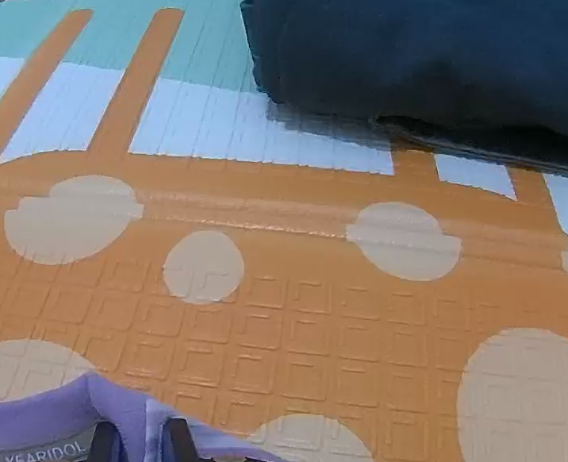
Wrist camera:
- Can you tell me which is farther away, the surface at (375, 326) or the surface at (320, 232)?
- The surface at (320, 232) is further away.
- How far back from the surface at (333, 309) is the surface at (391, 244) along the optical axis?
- Estimated 3.2 centimetres.
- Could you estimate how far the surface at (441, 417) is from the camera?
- I'd say 18.1 centimetres.
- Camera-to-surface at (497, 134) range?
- Approximately 29.4 centimetres.
